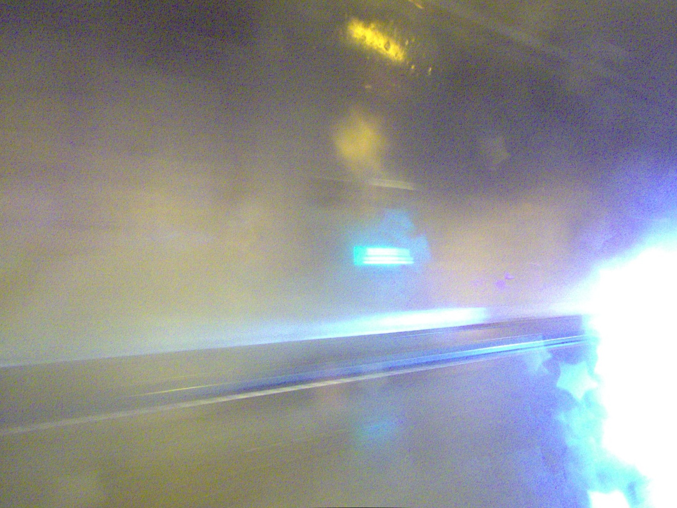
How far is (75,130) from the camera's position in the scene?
17.3 ft

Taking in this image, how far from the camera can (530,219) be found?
9.30 m

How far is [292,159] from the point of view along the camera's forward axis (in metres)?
6.57

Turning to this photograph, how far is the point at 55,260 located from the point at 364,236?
4405mm

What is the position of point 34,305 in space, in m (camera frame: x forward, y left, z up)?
(5.11, 3.55, -0.57)

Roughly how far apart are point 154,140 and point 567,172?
8818 mm

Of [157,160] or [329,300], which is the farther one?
[329,300]

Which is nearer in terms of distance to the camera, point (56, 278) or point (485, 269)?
point (56, 278)

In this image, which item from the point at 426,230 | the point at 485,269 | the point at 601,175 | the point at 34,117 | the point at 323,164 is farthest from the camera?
the point at 601,175

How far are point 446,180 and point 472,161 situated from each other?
764 millimetres

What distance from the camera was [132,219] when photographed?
222 inches

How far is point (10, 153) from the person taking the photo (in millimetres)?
5033

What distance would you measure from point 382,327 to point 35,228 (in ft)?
16.6

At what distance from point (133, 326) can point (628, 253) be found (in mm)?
12388

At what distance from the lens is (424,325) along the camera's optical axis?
7661 mm

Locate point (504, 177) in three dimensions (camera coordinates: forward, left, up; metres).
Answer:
(8.81, -3.61, 1.59)

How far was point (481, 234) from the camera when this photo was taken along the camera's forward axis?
8.55 m

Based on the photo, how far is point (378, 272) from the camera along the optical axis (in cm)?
739

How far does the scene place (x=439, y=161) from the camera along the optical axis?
7849mm

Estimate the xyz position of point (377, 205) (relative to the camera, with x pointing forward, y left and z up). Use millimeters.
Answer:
(7394, -710, 832)

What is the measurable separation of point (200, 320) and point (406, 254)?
3.75 metres

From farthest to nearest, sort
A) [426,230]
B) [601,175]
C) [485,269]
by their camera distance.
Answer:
[601,175]
[485,269]
[426,230]

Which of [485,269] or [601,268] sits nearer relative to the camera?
[485,269]
